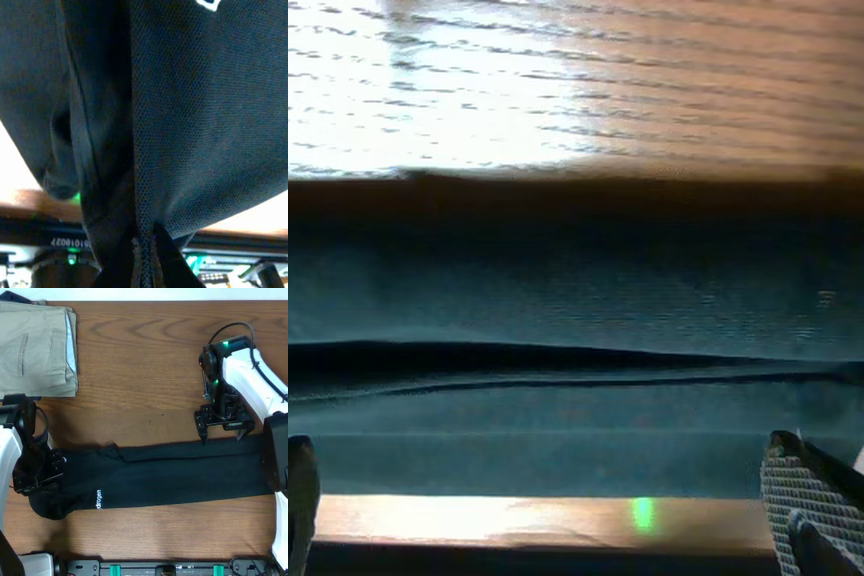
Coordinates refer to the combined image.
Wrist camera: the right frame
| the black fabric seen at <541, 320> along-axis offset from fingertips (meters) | 0.029 |
